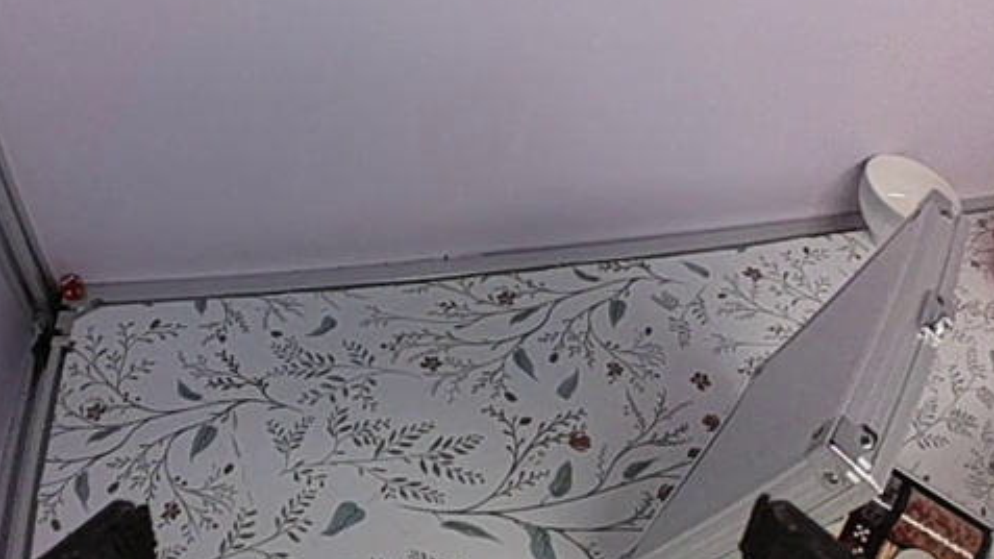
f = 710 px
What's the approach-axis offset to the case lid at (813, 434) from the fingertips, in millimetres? The forward distance from the fingertips along the tool axis to the case lid at (813, 434) is 112 millimetres.
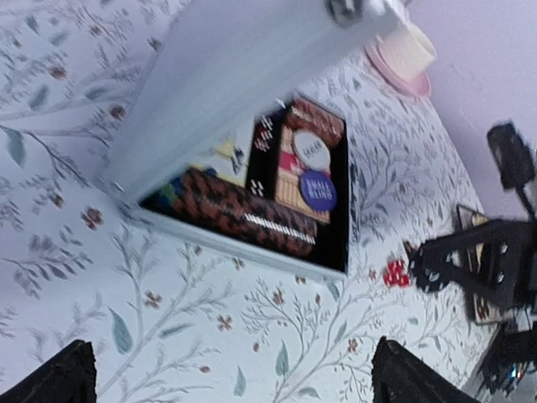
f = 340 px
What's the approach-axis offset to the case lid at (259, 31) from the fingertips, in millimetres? The forward distance from the fingertips along the tool axis to the case lid at (259, 31) is 51 millimetres.
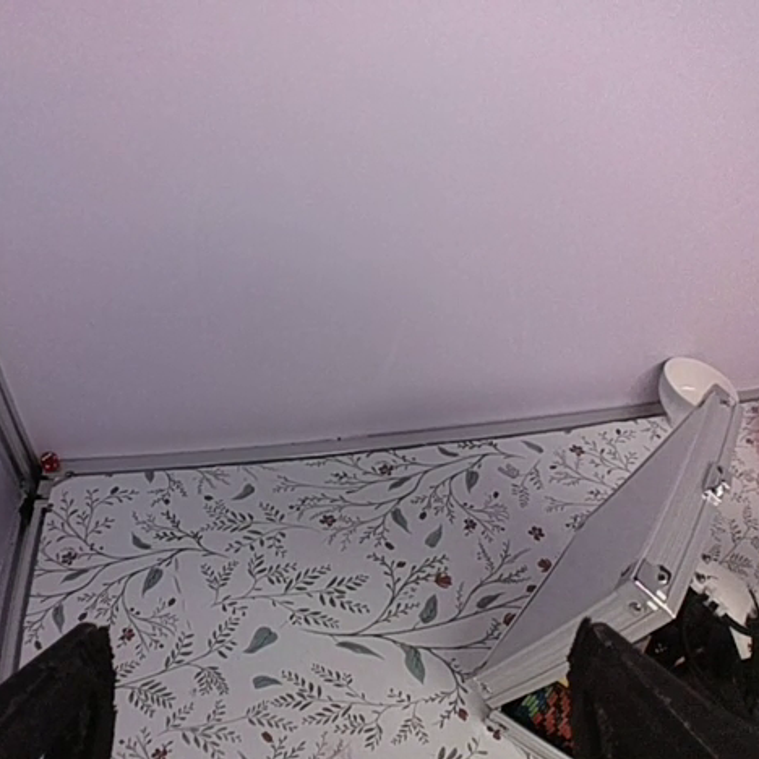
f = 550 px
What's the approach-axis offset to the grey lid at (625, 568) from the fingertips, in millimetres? The forward distance from the fingertips along the tool axis to the grey lid at (625, 568) is 118 millimetres.
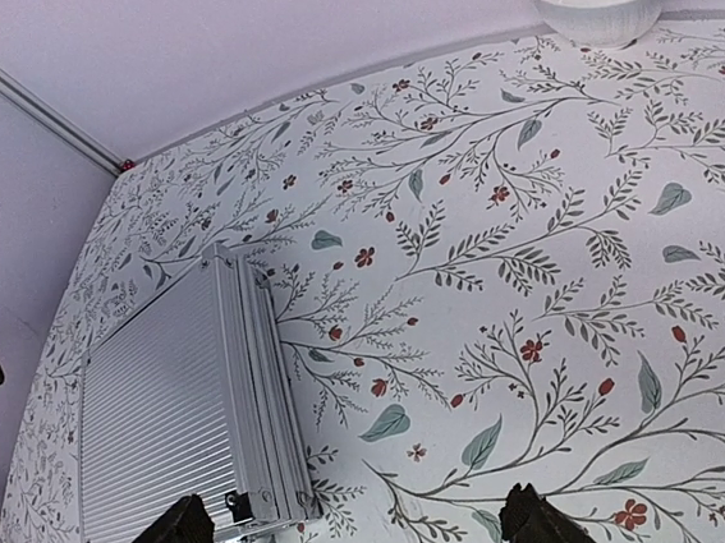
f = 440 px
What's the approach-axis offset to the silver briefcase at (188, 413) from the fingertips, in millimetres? The forward distance from the fingertips along the tool axis to the silver briefcase at (188, 413) is 142 millimetres.
